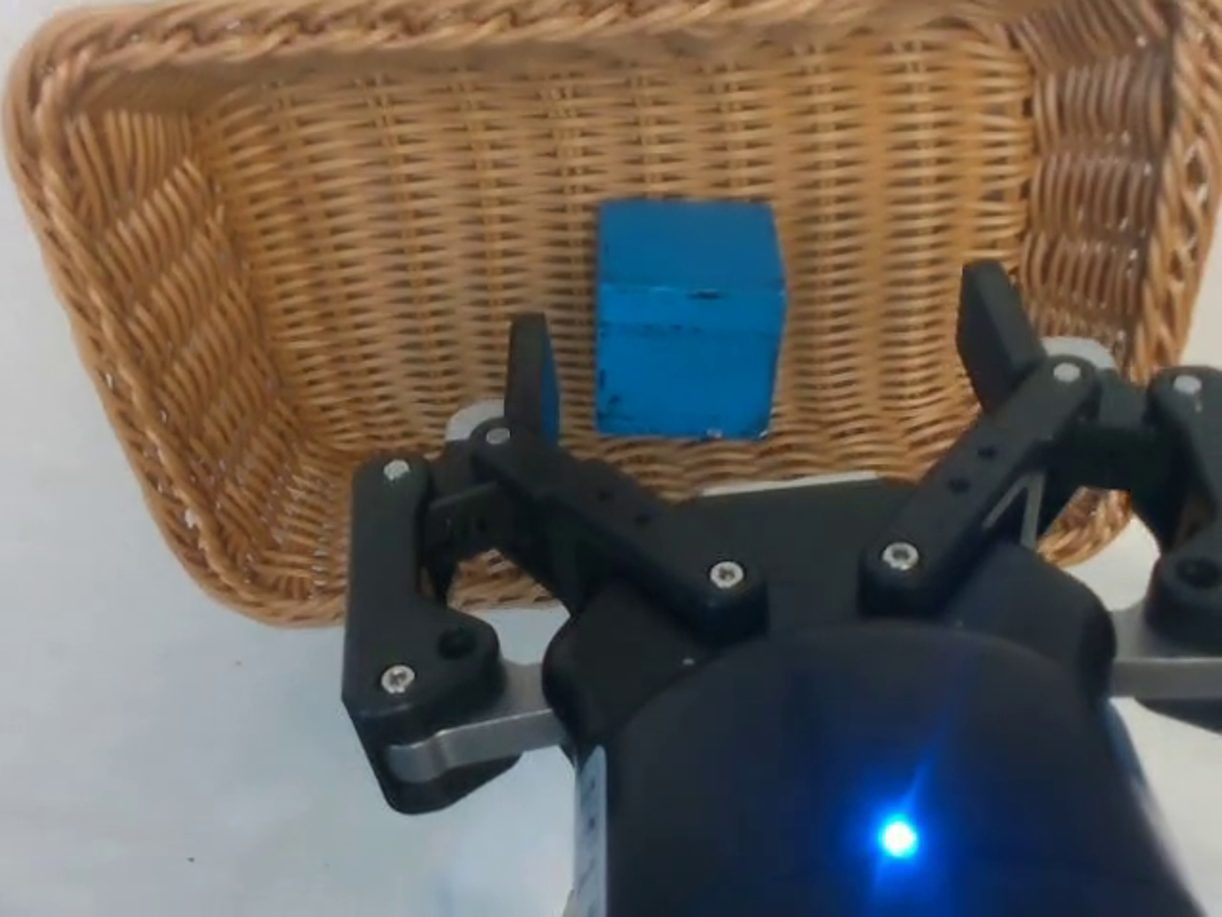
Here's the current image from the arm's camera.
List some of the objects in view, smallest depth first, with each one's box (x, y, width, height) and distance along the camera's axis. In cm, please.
blue cube: [596, 201, 191, 238], 31.1 cm
brown wicker basket: [6, 0, 1216, 625], 35.3 cm

